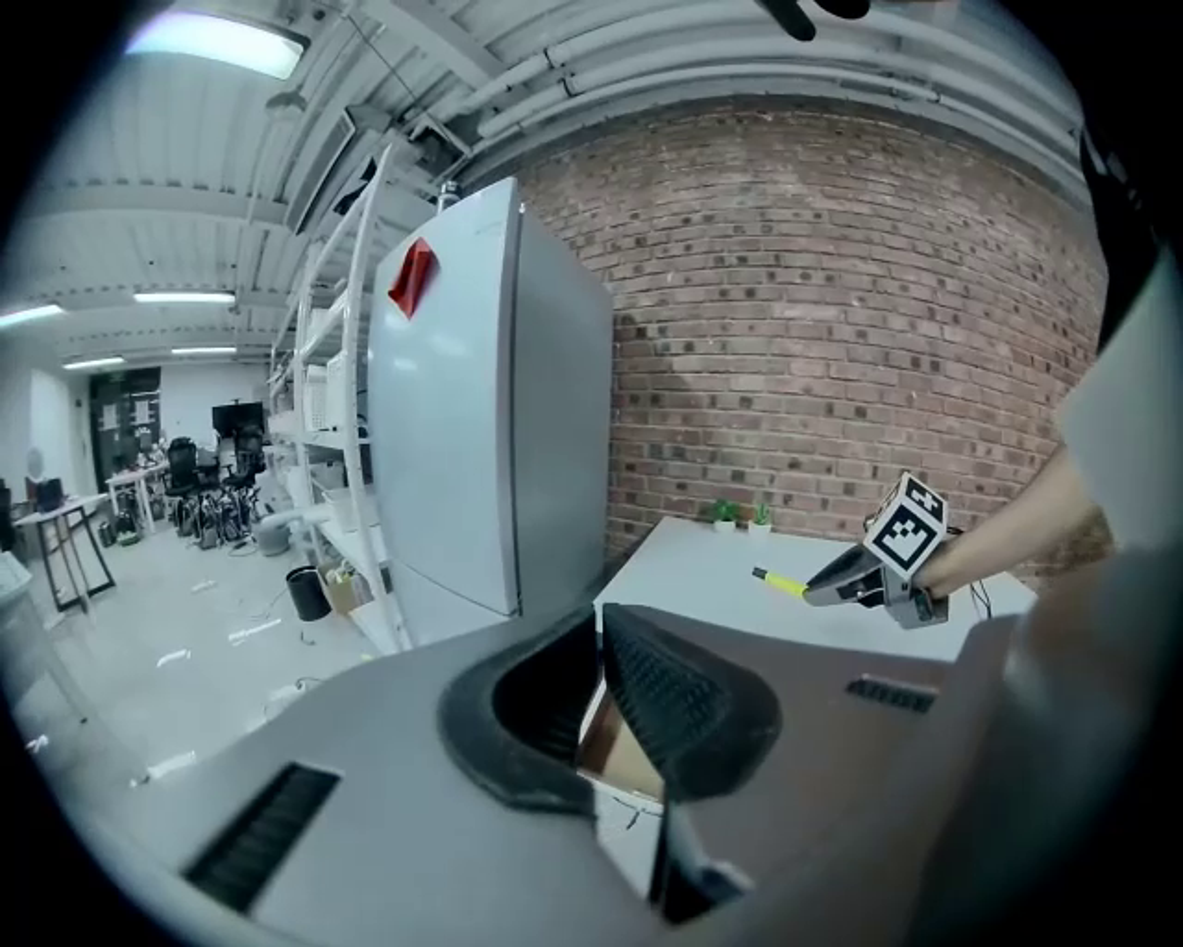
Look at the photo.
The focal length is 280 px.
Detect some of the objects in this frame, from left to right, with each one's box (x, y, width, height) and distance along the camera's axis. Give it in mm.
1. white metal shelf: [316, 516, 72, 54], 835 mm
2. white metal shelf: [349, 596, 50, 59], 992 mm
3. white refrigerator: [368, 179, 244, 467], 416 mm
4. red cloth: [388, 239, 48, 79], 466 mm
5. white desk: [595, 518, 440, 144], 609 mm
6. small potted plant: [712, 499, 27, 34], 785 mm
7. small potted plant: [749, 503, 24, 35], 733 mm

